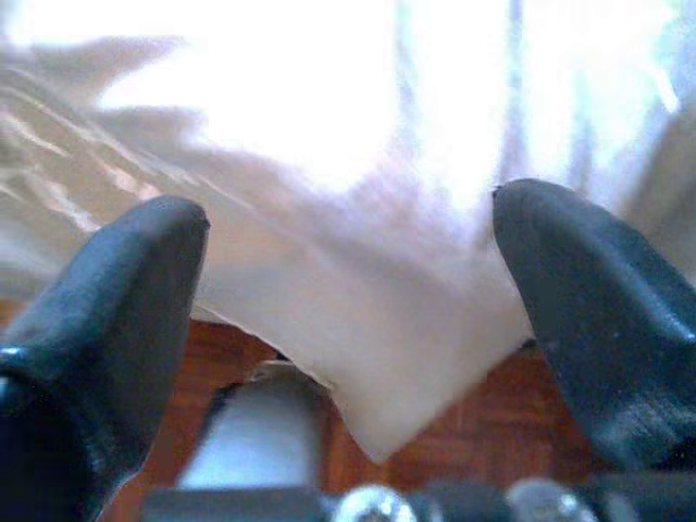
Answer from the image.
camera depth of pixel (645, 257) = 6 cm.
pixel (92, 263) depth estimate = 6 cm.
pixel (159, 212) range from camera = 8 cm.
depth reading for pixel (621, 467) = 6 cm.
